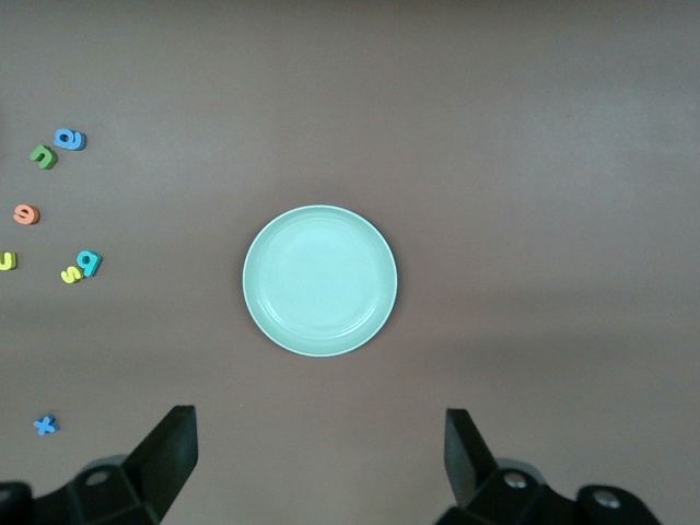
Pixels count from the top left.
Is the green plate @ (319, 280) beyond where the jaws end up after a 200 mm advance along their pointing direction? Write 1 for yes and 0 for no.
1
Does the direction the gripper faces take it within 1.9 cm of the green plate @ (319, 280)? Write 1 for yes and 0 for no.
0
